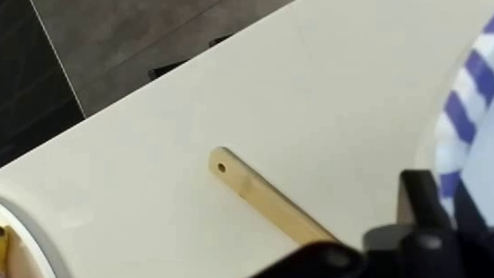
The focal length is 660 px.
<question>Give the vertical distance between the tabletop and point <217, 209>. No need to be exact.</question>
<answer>around 0.00 metres</answer>
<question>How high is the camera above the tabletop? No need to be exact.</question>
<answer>around 0.37 metres</answer>
